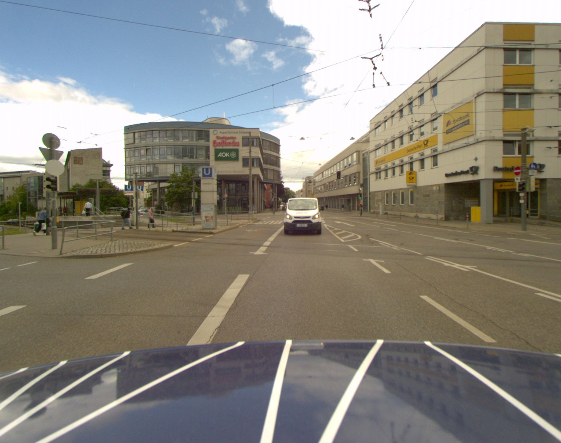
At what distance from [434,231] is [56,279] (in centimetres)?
1780

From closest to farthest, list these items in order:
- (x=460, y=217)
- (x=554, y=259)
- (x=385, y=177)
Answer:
(x=554, y=259) < (x=460, y=217) < (x=385, y=177)

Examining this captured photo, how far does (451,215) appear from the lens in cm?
2432

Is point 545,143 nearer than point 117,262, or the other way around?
point 117,262

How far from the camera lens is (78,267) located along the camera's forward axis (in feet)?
25.9

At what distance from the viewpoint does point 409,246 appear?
10.4 m

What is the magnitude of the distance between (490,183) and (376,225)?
866cm

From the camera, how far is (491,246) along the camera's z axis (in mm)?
10467

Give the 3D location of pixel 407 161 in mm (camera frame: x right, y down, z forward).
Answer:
(15059, -7174, 31196)

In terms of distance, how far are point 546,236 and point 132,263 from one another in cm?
1950

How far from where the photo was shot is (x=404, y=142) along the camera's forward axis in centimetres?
3139

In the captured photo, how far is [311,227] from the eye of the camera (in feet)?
46.7

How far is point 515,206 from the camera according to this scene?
2487cm

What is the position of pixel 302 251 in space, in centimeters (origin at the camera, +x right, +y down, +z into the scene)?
(79, 101, 946)

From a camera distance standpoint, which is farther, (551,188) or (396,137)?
(396,137)

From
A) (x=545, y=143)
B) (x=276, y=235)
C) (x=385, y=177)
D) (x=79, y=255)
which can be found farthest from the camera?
(x=385, y=177)

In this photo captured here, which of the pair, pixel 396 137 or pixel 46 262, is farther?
pixel 396 137

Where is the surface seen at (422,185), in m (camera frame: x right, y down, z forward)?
(15.16, -3.82, 28.16)

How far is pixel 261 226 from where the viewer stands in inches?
823

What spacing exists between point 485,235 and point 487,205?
7.08 metres

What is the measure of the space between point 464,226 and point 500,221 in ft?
19.0

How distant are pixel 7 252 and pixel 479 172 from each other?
2784 cm

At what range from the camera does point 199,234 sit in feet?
50.3
